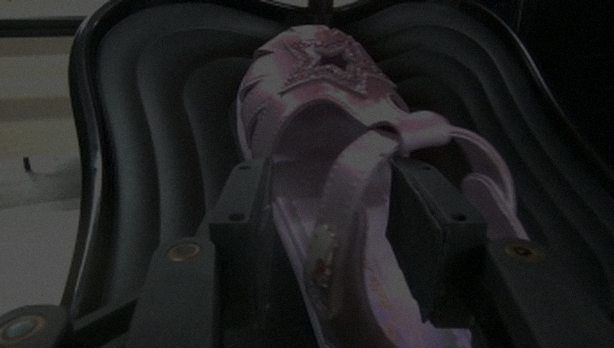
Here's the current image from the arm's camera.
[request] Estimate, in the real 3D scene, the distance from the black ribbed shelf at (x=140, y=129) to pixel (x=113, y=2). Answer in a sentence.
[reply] Measured in 3D, the distance from the black ribbed shelf at (x=140, y=129) to pixel (x=113, y=2) is 9.0 centimeters.
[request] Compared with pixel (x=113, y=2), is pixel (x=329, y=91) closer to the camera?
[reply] Yes.
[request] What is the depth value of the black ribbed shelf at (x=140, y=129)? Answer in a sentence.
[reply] In this image, the depth of the black ribbed shelf at (x=140, y=129) is roughly 18.7 centimeters.
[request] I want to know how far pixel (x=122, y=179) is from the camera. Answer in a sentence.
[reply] The image puts pixel (x=122, y=179) at a depth of 17.1 centimeters.
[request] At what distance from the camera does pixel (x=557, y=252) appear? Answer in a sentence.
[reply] Pixel (x=557, y=252) is at a depth of 19.2 centimeters.
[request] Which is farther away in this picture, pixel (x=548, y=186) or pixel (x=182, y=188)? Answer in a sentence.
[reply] Of pixel (x=548, y=186) and pixel (x=182, y=188), the camera is farther from pixel (x=548, y=186).
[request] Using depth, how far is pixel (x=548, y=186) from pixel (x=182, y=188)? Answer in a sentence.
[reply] Between pixel (x=548, y=186) and pixel (x=182, y=188), the distance is 19.1 centimeters.
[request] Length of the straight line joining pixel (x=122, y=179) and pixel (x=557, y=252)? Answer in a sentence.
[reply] A string stretched from pixel (x=122, y=179) to pixel (x=557, y=252) would measure 20.9 centimeters.
